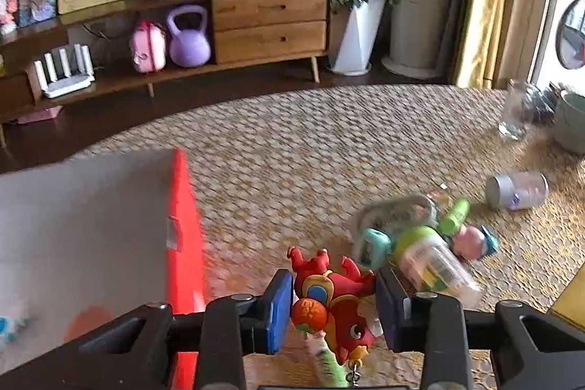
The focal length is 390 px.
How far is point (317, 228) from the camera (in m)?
0.390
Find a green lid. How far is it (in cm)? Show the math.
Pixel: (411, 236)
Endpoints: (394, 248), (435, 231)
Apparent size = sqrt((435 - 394)^2 + (248 - 231)^2) = 44 px
Real size ≈ 3.8 cm
Depth = focal length * real size / apparent size = 390 * 3.8 / 44 = 33.7 cm
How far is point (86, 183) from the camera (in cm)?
29.2
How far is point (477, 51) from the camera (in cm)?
166.8
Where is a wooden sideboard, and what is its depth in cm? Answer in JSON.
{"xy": [273, 21], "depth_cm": 153.9}
